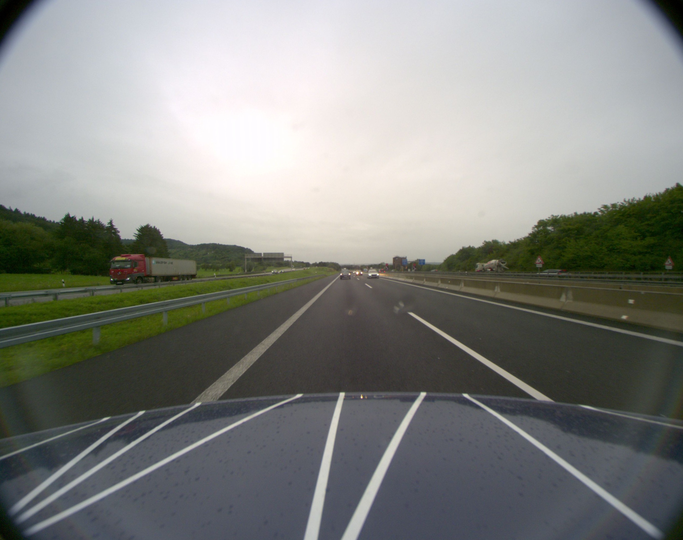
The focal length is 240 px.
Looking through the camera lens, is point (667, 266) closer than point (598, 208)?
Yes

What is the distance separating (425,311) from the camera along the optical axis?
9252 mm

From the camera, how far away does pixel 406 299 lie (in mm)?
12742

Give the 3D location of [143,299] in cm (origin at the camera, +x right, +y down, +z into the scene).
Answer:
(-892, 120, 1072)

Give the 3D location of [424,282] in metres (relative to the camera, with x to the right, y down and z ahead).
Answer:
(7.43, 0.93, 21.78)

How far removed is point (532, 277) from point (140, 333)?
3630cm

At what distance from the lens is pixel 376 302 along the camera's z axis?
1211 centimetres

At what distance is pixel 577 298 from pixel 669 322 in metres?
2.15

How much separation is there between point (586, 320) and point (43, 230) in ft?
338

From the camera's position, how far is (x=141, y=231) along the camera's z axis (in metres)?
77.2

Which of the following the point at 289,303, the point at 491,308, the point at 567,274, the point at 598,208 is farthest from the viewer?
the point at 598,208

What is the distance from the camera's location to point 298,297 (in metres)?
15.5

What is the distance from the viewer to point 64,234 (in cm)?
6338

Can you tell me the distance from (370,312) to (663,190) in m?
63.3

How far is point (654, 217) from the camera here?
117ft

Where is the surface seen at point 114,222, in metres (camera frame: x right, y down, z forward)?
(-70.15, -15.48, 73.64)

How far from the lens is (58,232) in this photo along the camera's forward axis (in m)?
63.0

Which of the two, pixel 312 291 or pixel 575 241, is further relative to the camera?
pixel 575 241

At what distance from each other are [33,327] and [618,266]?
201 ft

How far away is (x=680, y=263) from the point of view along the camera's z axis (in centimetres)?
3137

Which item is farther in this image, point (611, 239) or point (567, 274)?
point (611, 239)

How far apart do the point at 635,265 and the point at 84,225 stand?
118m

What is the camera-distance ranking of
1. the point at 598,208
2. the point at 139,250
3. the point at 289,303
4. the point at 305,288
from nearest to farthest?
1. the point at 289,303
2. the point at 305,288
3. the point at 598,208
4. the point at 139,250
